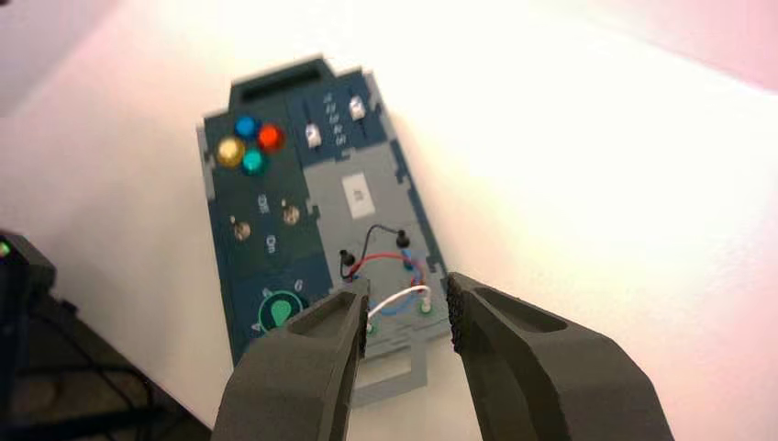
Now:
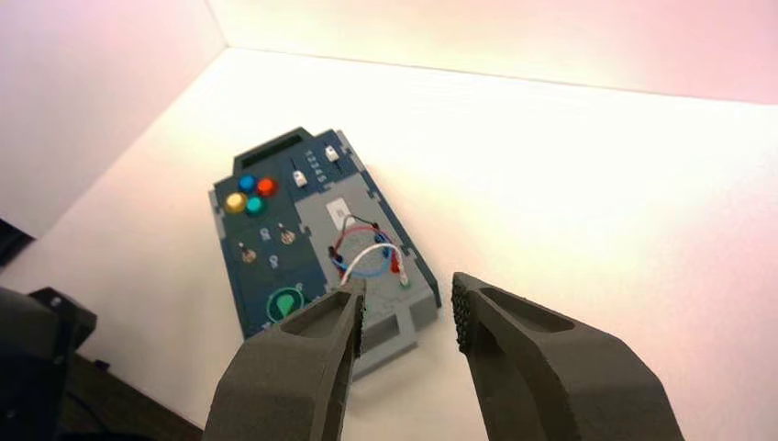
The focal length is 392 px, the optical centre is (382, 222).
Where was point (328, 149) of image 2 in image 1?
[354, 102]
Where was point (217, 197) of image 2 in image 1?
[208, 138]
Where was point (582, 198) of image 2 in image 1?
[643, 218]
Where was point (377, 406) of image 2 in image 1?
[369, 418]
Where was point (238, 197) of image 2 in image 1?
[234, 145]
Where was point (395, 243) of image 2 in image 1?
[421, 253]
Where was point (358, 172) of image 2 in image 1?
[386, 141]
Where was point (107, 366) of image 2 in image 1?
[76, 309]
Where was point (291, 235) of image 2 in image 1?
[295, 214]
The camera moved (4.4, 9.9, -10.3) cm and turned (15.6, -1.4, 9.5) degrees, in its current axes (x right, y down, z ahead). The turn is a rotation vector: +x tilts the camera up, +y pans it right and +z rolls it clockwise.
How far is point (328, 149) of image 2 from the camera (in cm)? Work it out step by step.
In image 1: (354, 102)
Lens distortion: small
Corrected for the turn = (354, 102) rotated by (-15.6, 1.4, -9.5) degrees = (355, 217)
Parallax in y = 217 - 149 = 68 px
Pixels from centre = 217 - 222 = -5 px
Depth = (focal length * move down - pixels from centre * move ahead) / parallax = (392 * 9.9 - (-5) * (-10.3)) / 68 = (3880.8 - 51.5) / 68 = 3829.3 / 68 = 56.3 cm
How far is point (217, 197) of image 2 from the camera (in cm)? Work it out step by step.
In image 1: (208, 138)
Lens distortion: small
Corrected for the turn = (208, 138) rotated by (-15.6, 1.4, -9.5) degrees = (219, 274)
Parallax in y = 274 - 197 = 77 px
Pixels from centre = 274 - 222 = 52 px
Depth = (focal length * move down - pixels from centre * move ahead) / parallax = (392 * 9.9 - 52 * (-10.3)) / 77 = (3880.8 - (-535.6)) / 77 = 4416.4 / 77 = 57.4 cm
